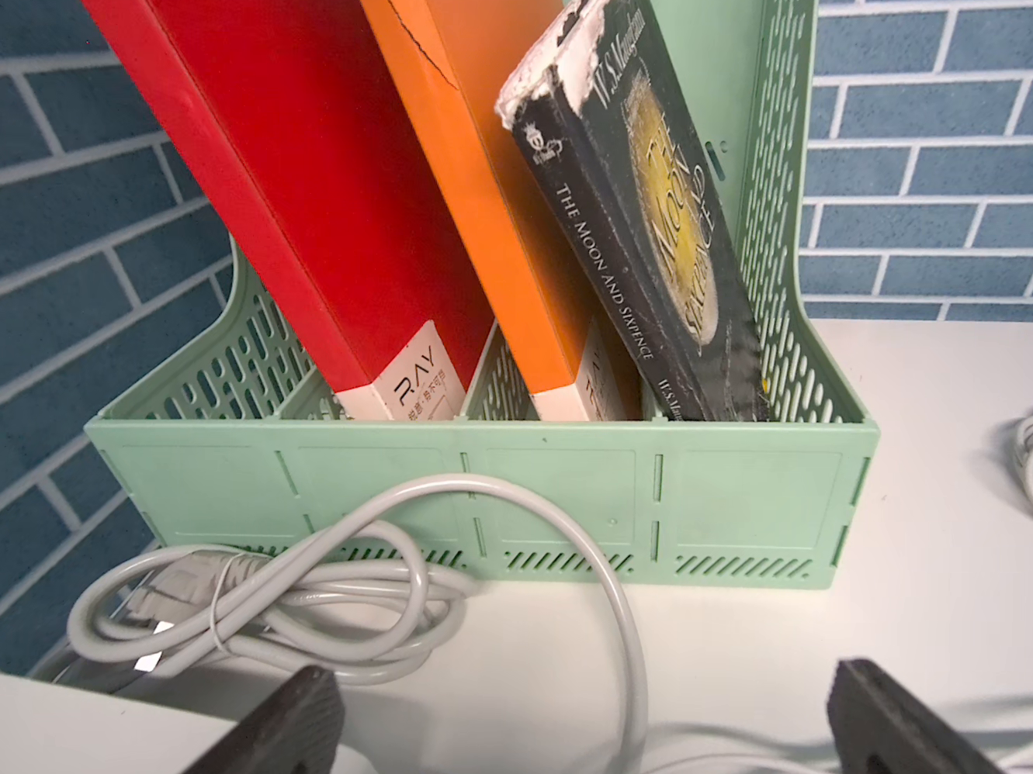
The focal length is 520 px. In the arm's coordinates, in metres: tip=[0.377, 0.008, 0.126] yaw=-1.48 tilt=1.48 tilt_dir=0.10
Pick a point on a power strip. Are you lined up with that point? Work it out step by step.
Power strip: pixel (18, 739)
Going straight down, the gripper lands: below the picture
Offset right in the picture ≈ -0.169 m
Offset up in the picture ≈ 0.019 m
Picture right, in the arm's axes = (cos(yaw), sin(yaw)) = (cos(-1.48), sin(-1.48)) = (0.091, -0.996)
Picture up, in the arm's axes = (-sin(yaw), cos(yaw)) = (0.996, 0.091)
Move = offset right × picture right + offset up × picture up = -0.169 × (0.091, -0.996) + 0.019 × (0.996, 0.091) = (0.004, 0.170) m
New position = tip + move = (0.377, 0.008) + (0.004, 0.170) = (0.381, 0.178) m
Length of the move = √(0.004² + 0.170²) = 0.170 m
Lined up (within 0.02 m)? 0.170 ≥ 0.02, so no
